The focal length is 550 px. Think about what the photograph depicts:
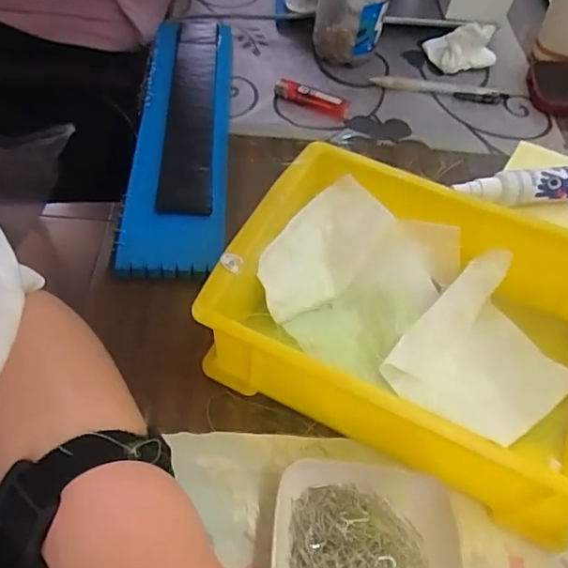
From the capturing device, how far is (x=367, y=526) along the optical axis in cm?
30.3

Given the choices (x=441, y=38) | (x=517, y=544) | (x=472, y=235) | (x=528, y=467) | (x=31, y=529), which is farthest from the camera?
(x=441, y=38)

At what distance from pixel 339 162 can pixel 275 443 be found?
0.647 ft

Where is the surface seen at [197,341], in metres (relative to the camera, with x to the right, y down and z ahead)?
(-0.058, 0.039, 0.364)

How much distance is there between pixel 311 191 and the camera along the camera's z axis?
39.0cm

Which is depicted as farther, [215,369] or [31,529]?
[215,369]

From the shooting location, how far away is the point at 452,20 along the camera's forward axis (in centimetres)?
61.0

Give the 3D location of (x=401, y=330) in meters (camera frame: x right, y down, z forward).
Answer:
(0.076, 0.030, 0.368)

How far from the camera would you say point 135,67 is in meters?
0.657

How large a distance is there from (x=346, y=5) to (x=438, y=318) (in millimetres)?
342

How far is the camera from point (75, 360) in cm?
29.1

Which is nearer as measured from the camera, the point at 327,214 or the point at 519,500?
the point at 519,500

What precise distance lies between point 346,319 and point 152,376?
135 mm

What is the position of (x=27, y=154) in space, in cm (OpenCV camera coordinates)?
(-34.0, -17.2, 69.9)

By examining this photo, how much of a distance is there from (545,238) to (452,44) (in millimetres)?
310

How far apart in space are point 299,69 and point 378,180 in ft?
0.850

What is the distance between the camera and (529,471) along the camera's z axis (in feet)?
0.893

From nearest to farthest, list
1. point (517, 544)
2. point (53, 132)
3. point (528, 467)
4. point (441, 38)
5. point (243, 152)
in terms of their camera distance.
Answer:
point (528, 467), point (517, 544), point (243, 152), point (441, 38), point (53, 132)

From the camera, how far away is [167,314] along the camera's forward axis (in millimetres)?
375

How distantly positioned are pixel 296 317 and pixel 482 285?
12.6cm

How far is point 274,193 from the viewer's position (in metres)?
0.365

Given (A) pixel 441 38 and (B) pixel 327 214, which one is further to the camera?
(A) pixel 441 38

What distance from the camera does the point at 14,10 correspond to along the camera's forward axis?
622 millimetres
